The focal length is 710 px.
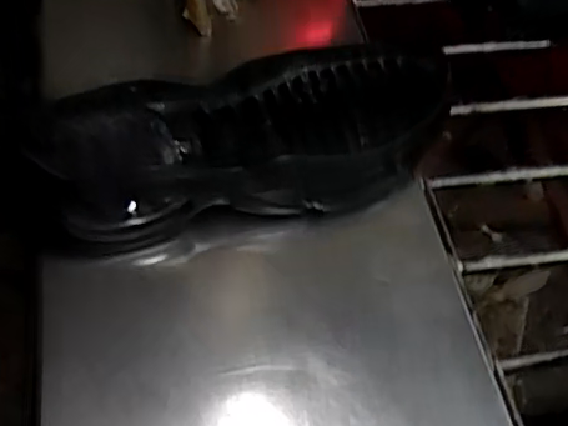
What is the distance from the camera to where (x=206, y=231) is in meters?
0.43

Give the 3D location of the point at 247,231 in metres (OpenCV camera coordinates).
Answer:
(-0.022, 0.012, 0.439)

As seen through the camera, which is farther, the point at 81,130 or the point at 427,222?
the point at 427,222

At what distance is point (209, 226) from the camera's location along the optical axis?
0.43 meters

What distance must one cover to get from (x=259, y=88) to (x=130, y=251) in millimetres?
135

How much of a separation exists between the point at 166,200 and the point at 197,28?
172 mm

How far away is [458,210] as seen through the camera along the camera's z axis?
2.529 ft

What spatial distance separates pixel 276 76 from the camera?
46.8 centimetres

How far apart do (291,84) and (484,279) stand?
1.040 feet

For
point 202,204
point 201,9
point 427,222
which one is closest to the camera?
point 202,204

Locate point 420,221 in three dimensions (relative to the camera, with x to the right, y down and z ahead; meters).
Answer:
(0.126, 0.008, 0.660)

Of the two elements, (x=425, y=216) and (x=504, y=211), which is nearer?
(x=425, y=216)

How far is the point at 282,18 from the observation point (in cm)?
63.4

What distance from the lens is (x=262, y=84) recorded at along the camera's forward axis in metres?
0.46

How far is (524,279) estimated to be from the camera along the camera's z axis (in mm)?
721

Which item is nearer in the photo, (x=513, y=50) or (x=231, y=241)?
(x=231, y=241)

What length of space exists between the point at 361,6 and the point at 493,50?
11.9 cm

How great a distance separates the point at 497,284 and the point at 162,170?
44.3 cm

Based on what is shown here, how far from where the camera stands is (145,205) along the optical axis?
406 mm

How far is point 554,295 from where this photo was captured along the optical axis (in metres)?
0.71

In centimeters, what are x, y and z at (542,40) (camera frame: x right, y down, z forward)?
(21.5, -14.3, 59.6)

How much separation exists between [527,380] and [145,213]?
42.3 cm

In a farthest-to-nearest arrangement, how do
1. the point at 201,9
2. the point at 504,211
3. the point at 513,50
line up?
the point at 504,211 > the point at 513,50 > the point at 201,9
